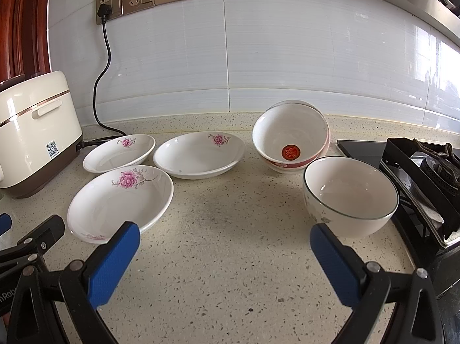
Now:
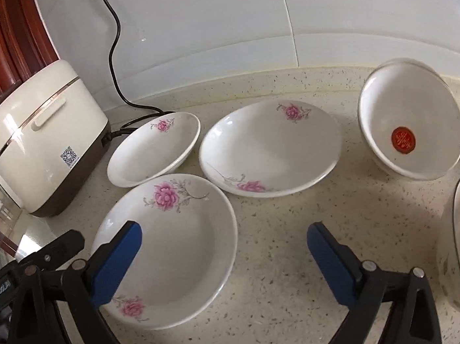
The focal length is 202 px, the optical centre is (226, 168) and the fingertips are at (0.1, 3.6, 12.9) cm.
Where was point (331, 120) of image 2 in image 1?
[241, 141]
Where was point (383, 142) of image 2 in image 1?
[273, 153]
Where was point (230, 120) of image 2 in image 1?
[176, 139]
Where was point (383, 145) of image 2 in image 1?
[273, 154]
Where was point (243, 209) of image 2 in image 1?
[178, 188]
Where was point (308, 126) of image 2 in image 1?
[226, 147]
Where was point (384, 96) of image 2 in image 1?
[275, 125]
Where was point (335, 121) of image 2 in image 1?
[242, 142]
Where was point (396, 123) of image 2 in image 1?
[286, 142]
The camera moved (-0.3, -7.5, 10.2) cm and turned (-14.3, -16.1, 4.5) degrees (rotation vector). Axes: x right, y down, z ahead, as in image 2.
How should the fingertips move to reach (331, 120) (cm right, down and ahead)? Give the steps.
Same point in image 1: (241, 141)
Lens distortion: too large to triangulate
Depth ≈ 18.2 cm
Right of the camera ≈ 10.6 cm
Down from the camera ≈ -4.9 cm
From the fingertips = (right, down, depth) - fingertips = (10.6, -4.9, 18.2) - (0.1, 3.6, 12.9) = (10.5, -8.5, 5.3) cm
Between the fingers? no
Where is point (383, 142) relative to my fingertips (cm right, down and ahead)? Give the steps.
Same point in image 1: (273, 153)
Lens distortion: too large to triangulate
Depth ≈ 14.5 cm
Right of the camera ≈ 14.6 cm
Down from the camera ≈ -2.4 cm
From the fingertips = (right, down, depth) - fingertips = (14.6, -2.4, 14.5) - (0.1, 3.6, 12.9) = (14.5, -6.0, 1.6) cm
Between the fingers? no
